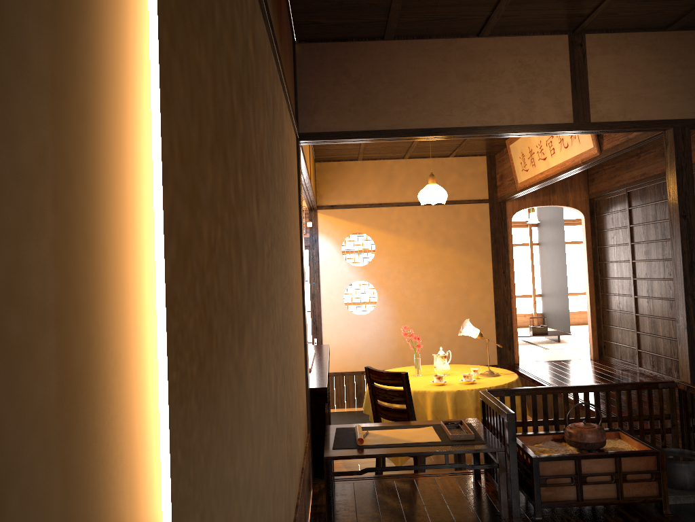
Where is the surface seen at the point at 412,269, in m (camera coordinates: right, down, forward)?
(0.81, 0.32, 7.45)

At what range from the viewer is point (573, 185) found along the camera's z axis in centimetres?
755

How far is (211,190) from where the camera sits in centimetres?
93

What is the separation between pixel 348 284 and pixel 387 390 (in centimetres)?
326

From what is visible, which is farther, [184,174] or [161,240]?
[161,240]

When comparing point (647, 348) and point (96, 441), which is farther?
point (647, 348)

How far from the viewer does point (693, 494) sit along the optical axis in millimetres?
2990

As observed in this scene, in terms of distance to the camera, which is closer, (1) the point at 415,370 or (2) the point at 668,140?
(2) the point at 668,140

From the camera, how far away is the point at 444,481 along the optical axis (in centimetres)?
343

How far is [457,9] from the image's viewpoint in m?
3.25

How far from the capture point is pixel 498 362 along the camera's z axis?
741 centimetres

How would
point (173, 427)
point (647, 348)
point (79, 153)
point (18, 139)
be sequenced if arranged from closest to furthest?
point (18, 139), point (79, 153), point (173, 427), point (647, 348)

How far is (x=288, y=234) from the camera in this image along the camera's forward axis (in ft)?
8.42

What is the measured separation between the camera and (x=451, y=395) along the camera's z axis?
4.71 metres

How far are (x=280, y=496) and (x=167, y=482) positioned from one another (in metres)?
2.05

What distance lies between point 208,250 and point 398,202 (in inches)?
262

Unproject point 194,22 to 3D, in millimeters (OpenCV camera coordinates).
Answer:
(-218, -314, 857)

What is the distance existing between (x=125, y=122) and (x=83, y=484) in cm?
41

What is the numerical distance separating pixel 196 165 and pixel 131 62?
154mm

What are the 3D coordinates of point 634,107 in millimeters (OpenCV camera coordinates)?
(1732, -823, 3634)

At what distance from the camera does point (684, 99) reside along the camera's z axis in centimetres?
364

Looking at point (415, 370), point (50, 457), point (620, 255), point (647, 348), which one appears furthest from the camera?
point (620, 255)

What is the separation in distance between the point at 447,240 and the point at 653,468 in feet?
15.5
